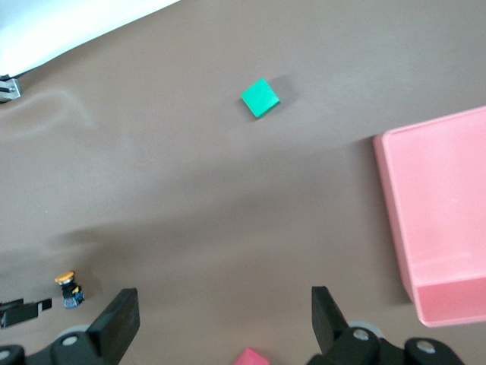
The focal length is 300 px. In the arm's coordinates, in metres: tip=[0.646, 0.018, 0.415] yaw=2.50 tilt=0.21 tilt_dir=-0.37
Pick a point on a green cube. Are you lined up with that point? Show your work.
Green cube: pixel (259, 96)
Where the gripper would land: (279, 177)
Error right in the image ≈ -0.032 m
Error up in the image ≈ 0.146 m
Image right, in the arm's axes = (cos(yaw), sin(yaw)) = (cos(2.50), sin(2.50)) = (-0.801, 0.598)
Image up, in the arm's axes = (-sin(yaw), cos(yaw)) = (-0.598, -0.801)
Move = error right · image right + error up · image up = -0.032 · (-0.801, 0.598) + 0.146 · (-0.598, -0.801) = (-0.062, -0.136) m
Goal = tip + move = (0.646, 0.018) + (-0.062, -0.136) = (0.584, -0.118) m
Length of the move = √((-0.062)² + (-0.136)²) = 0.149 m
Lined up (within 0.02 m)? 0.149 ≥ 0.02, so no
